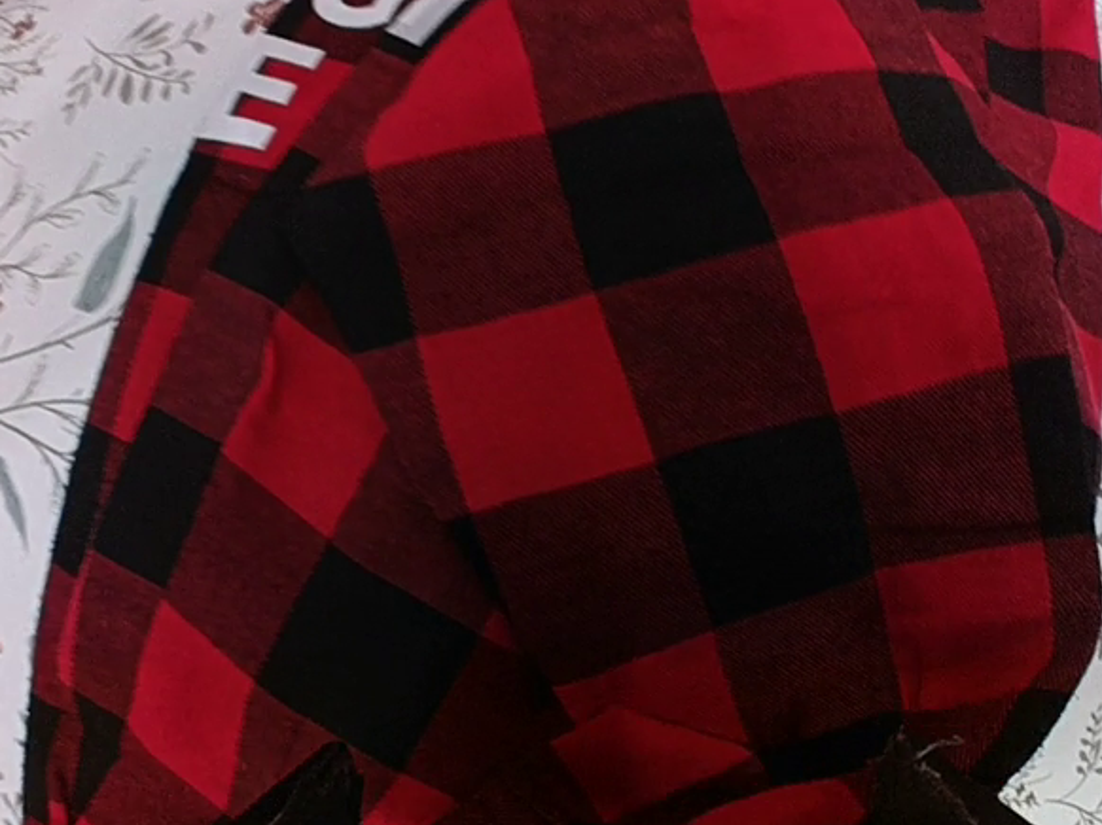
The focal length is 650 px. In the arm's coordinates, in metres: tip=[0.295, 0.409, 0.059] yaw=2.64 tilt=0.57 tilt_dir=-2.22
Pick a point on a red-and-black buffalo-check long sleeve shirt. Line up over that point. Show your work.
Red-and-black buffalo-check long sleeve shirt: pixel (608, 419)
Going straight down, the gripper lands at: (601, 718)
Offset right in the picture ≈ 0.003 m
Offset up in the picture ≈ 0.063 m
Picture right, in the arm's axes = (cos(yaw), sin(yaw)) = (cos(2.64), sin(2.64)) = (-0.877, 0.481)
Picture up, in the arm's axes = (-sin(yaw), cos(yaw)) = (-0.481, -0.877)
Move = offset right · picture right + offset up · picture up = 0.003 · (-0.877, 0.481) + 0.063 · (-0.481, -0.877) = (-0.033, -0.054) m
New position = tip + move = (0.295, 0.409) + (-0.033, -0.054) = (0.262, 0.355) m
Length of the move = √((-0.033)² + (-0.054)²) = 0.063 m
Lined up to begin with (within 0.02 m)? 0.063 ≥ 0.02, so no
